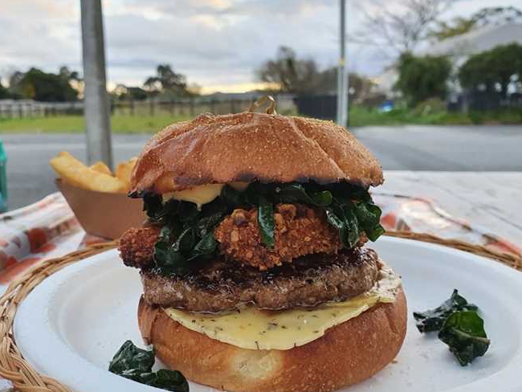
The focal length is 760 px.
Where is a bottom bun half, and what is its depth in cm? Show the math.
Location: (283, 366)
Endpoints: (160, 357), (401, 347)
Size in the image = √((401 − 160)² + (357 − 347)²) = 241 px
Physical size ≈ 10.2 cm
Distance from the camera = focal length × physical size ÷ size in the image = 760 × 10.2 ÷ 241 = 32.2 cm
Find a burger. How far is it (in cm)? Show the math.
Location: (262, 255)
Endpoints: (187, 122), (339, 387)
Size in the image = √((339 − 187)² + (387 − 122)²) = 305 px
Physical size ≈ 13.2 cm
Distance from the camera = focal length × physical size ÷ size in the image = 760 × 13.2 ÷ 305 = 32.9 cm
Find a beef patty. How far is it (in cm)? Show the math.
Location: (264, 284)
Endpoints: (144, 294), (377, 273)
Size in the image = √((377 − 144)² + (294 − 273)²) = 234 px
Physical size ≈ 10.2 cm
Distance from the camera = focal length × physical size ÷ size in the image = 760 × 10.2 ÷ 234 = 33.1 cm
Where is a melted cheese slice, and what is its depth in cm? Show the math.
Location: (287, 320)
Endpoints: (173, 319), (394, 298)
Size in the image = √((394 − 173)² + (319 − 298)²) = 222 px
Physical size ≈ 9.5 cm
Distance from the camera = focal length × physical size ÷ size in the image = 760 × 9.5 ÷ 222 = 32.5 cm
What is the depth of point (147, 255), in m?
0.35
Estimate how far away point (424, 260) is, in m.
0.44
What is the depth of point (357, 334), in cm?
32.4
